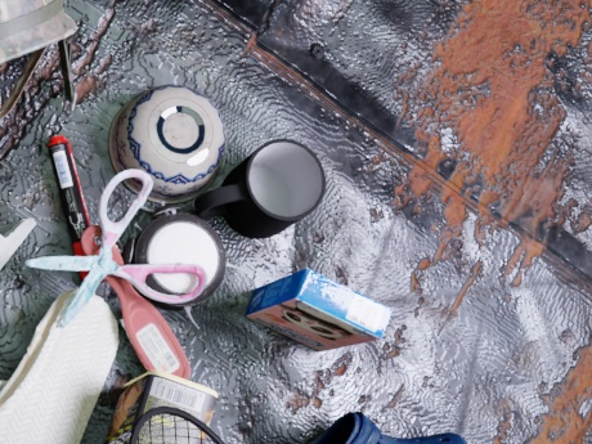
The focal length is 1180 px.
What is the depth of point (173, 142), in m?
1.102
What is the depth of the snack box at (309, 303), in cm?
108.8
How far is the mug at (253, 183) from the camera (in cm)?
112.7
